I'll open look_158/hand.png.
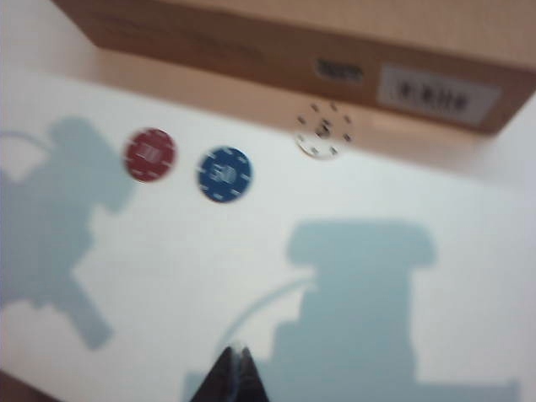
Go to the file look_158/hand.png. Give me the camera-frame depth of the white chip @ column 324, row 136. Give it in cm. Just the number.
25.3

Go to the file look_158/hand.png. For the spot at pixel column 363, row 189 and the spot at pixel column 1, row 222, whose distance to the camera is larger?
spot at pixel column 1, row 222

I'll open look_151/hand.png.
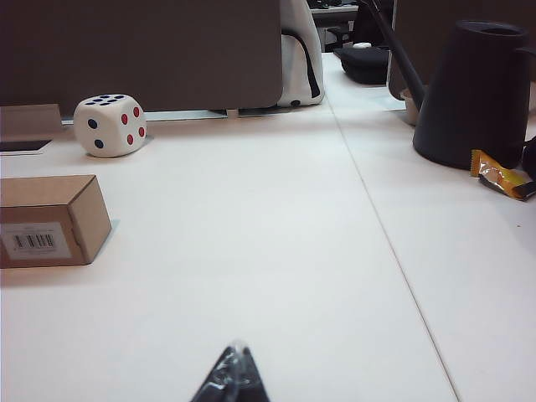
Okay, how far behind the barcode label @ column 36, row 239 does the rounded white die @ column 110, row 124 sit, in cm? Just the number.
22.3

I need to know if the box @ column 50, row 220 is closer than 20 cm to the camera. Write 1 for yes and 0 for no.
0

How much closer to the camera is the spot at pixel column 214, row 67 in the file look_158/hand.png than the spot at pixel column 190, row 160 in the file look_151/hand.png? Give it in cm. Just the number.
31.8

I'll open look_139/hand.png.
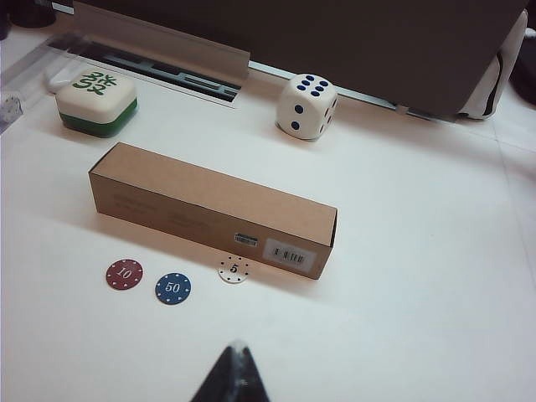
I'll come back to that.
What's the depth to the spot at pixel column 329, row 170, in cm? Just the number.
62.2

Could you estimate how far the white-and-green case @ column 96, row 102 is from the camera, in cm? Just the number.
54.2

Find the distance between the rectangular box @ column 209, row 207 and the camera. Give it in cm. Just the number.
43.5

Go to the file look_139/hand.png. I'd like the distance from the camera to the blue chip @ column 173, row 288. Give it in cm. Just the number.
43.0

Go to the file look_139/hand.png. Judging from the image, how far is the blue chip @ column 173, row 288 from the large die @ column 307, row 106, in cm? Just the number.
35.6

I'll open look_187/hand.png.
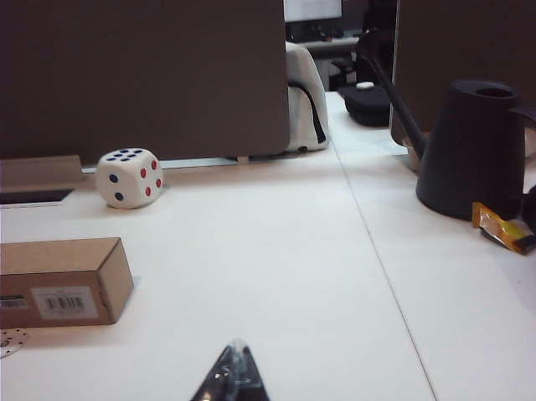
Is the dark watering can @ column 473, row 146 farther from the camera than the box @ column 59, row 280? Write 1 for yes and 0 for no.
1

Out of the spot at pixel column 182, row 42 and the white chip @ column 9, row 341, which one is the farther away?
spot at pixel column 182, row 42

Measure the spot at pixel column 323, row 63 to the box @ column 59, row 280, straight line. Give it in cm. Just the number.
351.2

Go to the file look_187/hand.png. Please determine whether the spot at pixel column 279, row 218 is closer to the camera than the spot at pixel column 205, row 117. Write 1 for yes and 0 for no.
1

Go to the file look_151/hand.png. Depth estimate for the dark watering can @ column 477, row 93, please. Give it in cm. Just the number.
48.1

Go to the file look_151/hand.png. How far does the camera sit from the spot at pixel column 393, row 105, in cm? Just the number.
78.4

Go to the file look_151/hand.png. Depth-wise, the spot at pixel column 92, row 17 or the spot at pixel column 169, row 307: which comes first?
spot at pixel column 169, row 307

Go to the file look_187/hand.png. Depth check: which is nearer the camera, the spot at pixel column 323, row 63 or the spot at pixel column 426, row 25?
spot at pixel column 426, row 25

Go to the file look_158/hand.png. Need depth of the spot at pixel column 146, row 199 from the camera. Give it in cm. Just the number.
26.9

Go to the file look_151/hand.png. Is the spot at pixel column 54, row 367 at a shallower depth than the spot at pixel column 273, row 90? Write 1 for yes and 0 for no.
1

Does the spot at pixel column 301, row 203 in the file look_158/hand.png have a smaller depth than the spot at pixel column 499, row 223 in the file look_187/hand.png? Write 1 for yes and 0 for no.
1

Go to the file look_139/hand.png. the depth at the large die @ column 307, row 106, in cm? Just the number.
61.8

